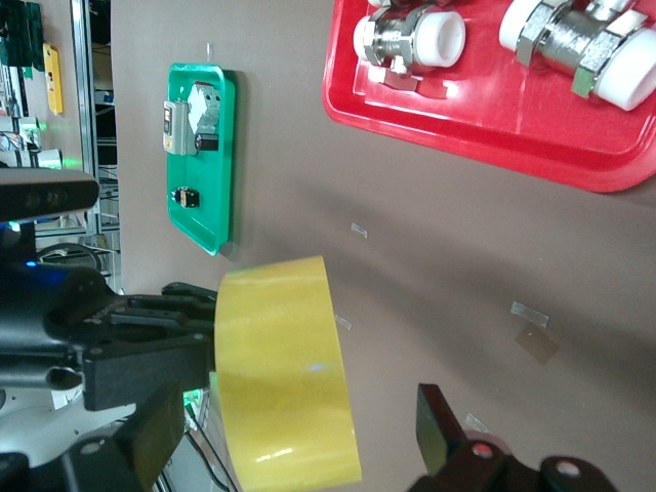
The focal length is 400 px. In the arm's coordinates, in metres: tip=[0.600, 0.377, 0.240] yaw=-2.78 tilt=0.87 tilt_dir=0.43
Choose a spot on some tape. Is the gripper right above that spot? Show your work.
Tape: at (283, 359)
Going straight down, the gripper lands at: (546, 284)
Error right in the picture ≈ -0.027 m
Error up in the picture ≈ 0.003 m
Picture right, in the arm's axes = (cos(yaw), sin(yaw)) = (cos(-2.78), sin(-2.78)) = (-0.935, -0.354)
Picture up, in the arm's axes = (-sin(yaw), cos(yaw)) = (0.354, -0.935)
Move = error right · picture right + error up · picture up = -0.027 · (-0.935, -0.354) + 0.003 · (0.354, -0.935) = (0.026, 0.007) m
Goal = tip + move = (0.600, 0.377) + (0.026, 0.007) = (0.626, 0.384) m
Distance to move = √(0.026² + 0.007²) = 0.027 m
Lined up (within 0.02 m)? 0.027 ≥ 0.02, so no
